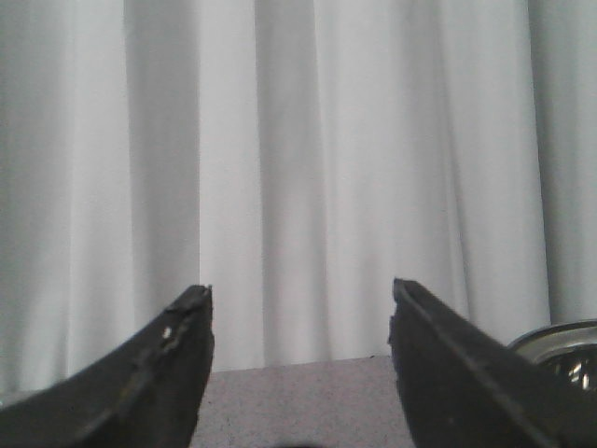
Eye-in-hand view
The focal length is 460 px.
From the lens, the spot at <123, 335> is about 66.0 centimetres away.
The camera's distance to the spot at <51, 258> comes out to 67.1 centimetres.
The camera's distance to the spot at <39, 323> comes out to 67.1 centimetres.
